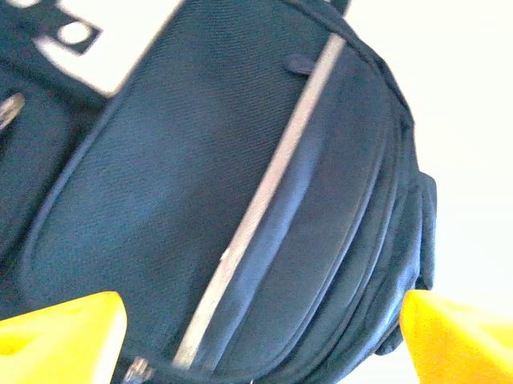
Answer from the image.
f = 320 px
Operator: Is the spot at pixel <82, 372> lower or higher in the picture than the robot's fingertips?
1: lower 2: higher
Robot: 1
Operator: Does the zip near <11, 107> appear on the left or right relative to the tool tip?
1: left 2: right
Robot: 1
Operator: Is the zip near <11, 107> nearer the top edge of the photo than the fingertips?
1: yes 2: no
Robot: 1
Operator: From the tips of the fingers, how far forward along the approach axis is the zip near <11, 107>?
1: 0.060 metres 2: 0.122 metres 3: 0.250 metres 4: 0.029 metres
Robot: 2
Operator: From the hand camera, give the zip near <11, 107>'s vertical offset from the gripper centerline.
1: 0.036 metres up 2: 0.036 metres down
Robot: 1
